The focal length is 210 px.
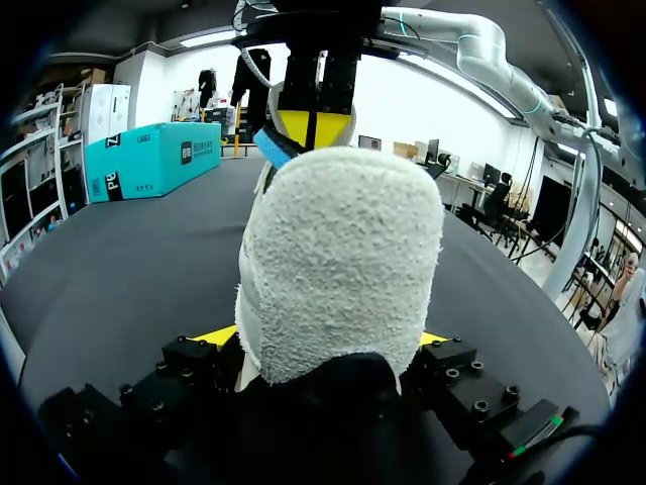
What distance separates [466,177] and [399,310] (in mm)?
4583

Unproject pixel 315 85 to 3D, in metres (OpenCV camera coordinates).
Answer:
(-0.003, -0.102, 0.105)

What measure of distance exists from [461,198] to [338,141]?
4.49 meters

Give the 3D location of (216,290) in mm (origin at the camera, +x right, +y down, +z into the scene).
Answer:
(-87, 35, 160)

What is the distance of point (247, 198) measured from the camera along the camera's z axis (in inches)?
14.45

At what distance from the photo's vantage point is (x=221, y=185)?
0.43m

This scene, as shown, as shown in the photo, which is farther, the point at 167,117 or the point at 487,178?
the point at 487,178

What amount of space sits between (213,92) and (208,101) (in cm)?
13.9

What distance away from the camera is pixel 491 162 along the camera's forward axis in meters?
3.21

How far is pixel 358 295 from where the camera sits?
0.183 ft

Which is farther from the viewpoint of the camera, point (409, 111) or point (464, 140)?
point (464, 140)

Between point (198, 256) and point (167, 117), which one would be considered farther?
point (167, 117)

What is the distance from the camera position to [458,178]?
2919mm

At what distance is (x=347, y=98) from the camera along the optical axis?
4.18 inches

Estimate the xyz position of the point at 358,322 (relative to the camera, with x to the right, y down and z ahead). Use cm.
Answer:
(1.1, 2.1, 5.7)

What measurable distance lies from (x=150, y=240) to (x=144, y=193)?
230 mm

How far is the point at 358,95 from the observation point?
254.1cm

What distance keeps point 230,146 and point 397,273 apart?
2.84m

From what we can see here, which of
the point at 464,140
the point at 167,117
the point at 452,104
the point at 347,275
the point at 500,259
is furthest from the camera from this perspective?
the point at 464,140

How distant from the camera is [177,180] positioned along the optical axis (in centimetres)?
39.4

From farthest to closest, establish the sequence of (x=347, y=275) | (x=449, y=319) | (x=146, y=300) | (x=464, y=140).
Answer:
(x=464, y=140) → (x=449, y=319) → (x=146, y=300) → (x=347, y=275)

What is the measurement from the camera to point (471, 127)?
2.85 m

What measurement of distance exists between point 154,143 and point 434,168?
8.783ft
